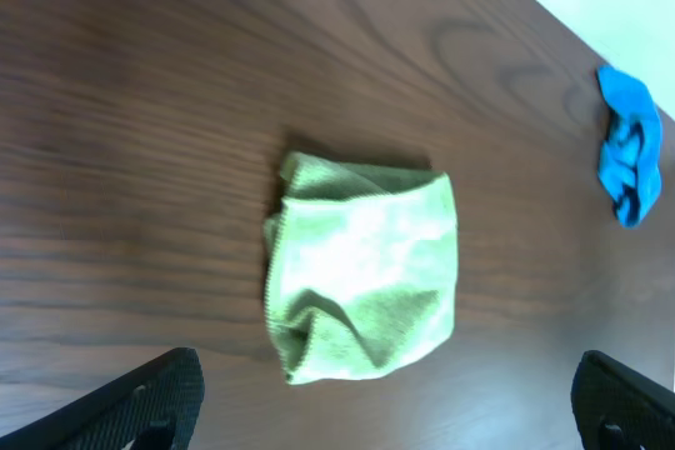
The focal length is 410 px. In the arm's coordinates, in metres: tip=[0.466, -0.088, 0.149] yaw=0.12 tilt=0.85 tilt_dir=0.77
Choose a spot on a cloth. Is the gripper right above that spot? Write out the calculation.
Cloth: at (361, 235)
Where the gripper would land: (178, 292)
Offset right in the image ≈ 0.089 m
Offset up in the image ≈ 0.031 m
Image right, in the arm's axes = (cos(yaw), sin(yaw)) = (cos(0.12), sin(0.12)) = (0.993, 0.120)
Image up, in the arm's axes = (-sin(yaw), cos(yaw)) = (-0.120, 0.993)
Move = offset right * image right + offset up * image up = 0.089 * (0.993, 0.120) + 0.031 * (-0.120, 0.993) = (0.085, 0.041) m
Goal = tip + move = (0.466, -0.088) + (0.085, 0.041) = (0.551, -0.047) m
Distance to move = sqrt(0.085^2 + 0.041^2) = 0.094 m
Lined up (within 0.02 m)? 0.094 >= 0.02, so no
